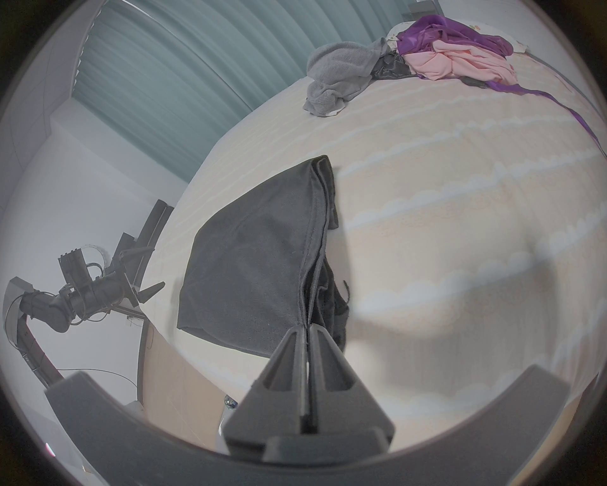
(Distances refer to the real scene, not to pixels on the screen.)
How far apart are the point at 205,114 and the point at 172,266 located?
1.717 meters

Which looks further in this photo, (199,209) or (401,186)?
(199,209)

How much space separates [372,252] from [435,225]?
0.056 m

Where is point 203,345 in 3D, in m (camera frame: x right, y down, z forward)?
(-0.142, 0.145, 0.189)

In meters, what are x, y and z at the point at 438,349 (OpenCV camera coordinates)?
(0.085, 0.067, 0.073)

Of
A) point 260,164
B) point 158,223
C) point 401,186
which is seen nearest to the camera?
point 401,186

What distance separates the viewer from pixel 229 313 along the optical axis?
0.546 feet

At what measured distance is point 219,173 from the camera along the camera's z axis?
52.5 cm

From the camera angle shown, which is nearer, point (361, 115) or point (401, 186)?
point (401, 186)

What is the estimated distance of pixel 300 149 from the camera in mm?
271

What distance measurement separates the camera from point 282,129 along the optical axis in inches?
15.01

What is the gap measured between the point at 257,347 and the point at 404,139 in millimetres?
273

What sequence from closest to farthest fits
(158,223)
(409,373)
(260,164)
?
(409,373), (260,164), (158,223)

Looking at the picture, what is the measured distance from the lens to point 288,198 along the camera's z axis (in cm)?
19.3

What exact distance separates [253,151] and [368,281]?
1.504 ft

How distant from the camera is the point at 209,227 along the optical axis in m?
0.285

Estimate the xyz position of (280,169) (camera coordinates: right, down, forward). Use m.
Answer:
(-0.041, -0.130, 0.274)

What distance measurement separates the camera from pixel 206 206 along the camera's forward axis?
43.1 cm

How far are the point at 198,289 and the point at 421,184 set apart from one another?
0.321m

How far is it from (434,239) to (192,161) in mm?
2538

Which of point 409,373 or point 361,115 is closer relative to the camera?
point 409,373

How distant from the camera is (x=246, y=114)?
1.285 m

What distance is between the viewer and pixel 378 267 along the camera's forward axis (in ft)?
0.396
